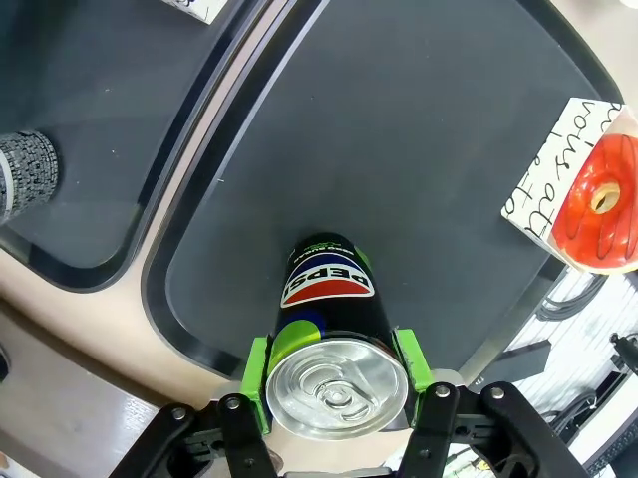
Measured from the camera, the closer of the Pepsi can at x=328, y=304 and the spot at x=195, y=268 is the Pepsi can at x=328, y=304.
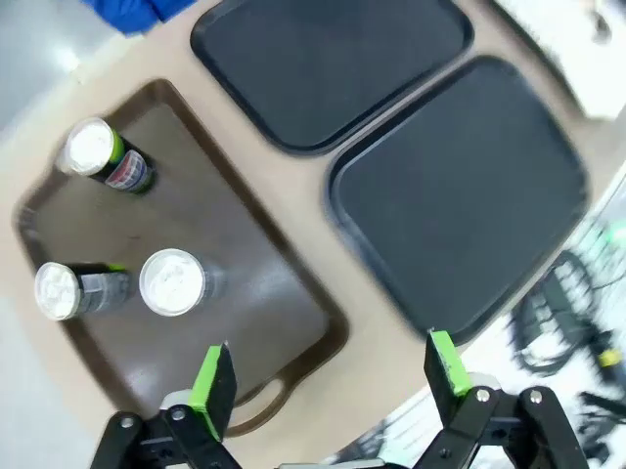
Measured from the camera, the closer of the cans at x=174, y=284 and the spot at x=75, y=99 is the cans at x=174, y=284.
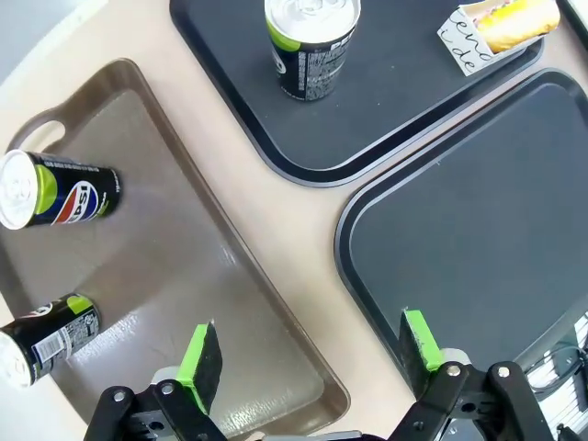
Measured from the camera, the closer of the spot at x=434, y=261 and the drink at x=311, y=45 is the drink at x=311, y=45.
